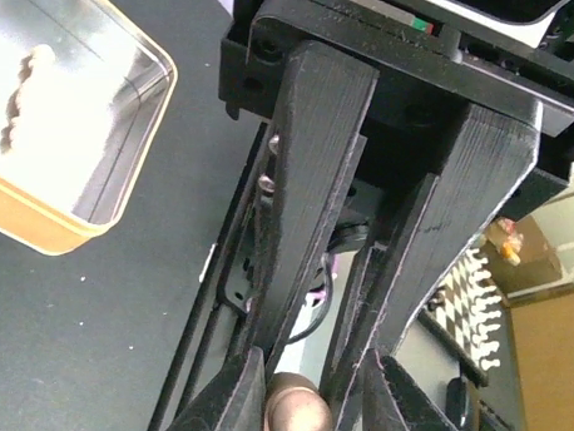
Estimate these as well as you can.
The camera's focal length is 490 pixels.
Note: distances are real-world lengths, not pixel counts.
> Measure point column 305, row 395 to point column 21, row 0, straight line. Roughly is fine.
41 centimetres
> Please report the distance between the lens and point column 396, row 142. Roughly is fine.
14 centimetres
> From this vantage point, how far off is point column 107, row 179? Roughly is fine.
39 centimetres
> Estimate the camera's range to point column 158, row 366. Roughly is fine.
38 centimetres
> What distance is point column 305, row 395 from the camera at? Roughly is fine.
9 centimetres
